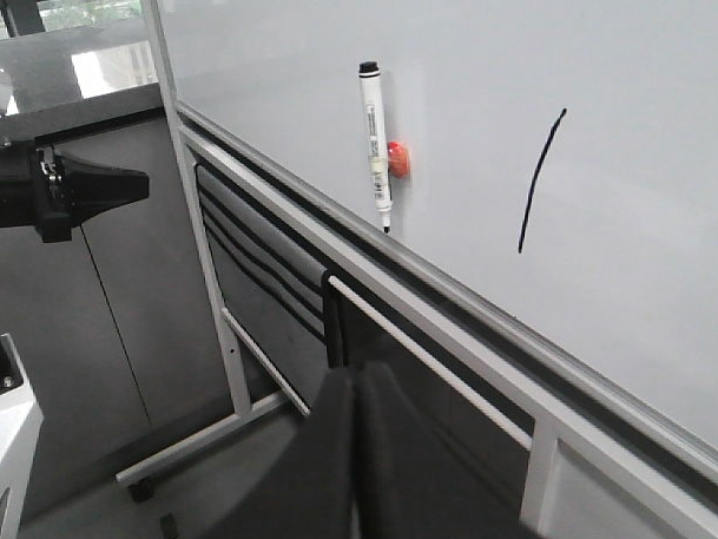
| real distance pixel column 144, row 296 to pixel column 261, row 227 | 42.0 cm. |
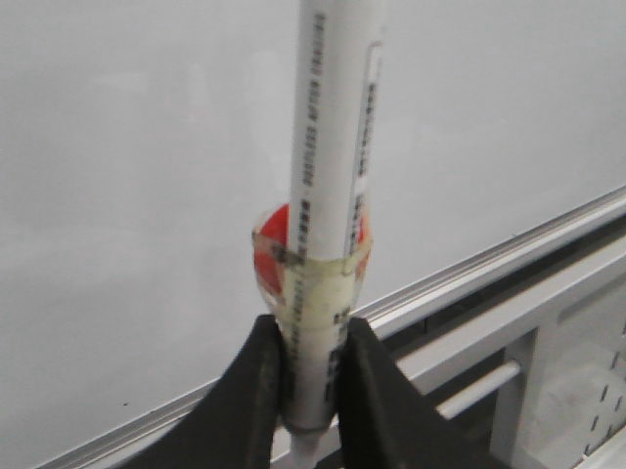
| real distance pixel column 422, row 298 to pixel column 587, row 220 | 12.8 cm. |
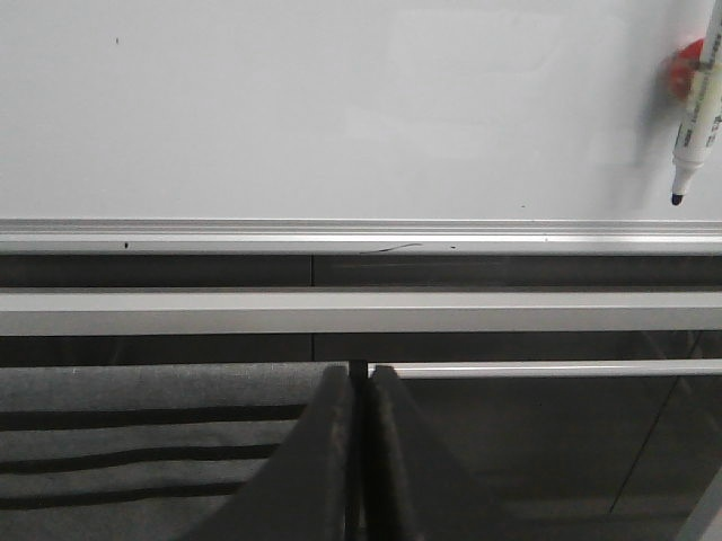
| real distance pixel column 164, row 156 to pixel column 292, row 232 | 7.1 cm. |
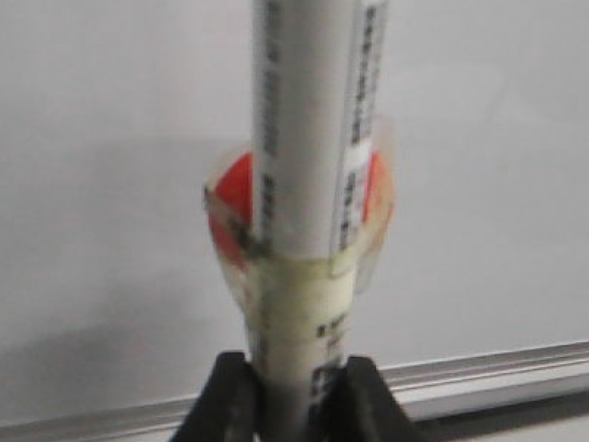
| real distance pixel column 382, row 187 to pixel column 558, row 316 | 10.9 cm. |
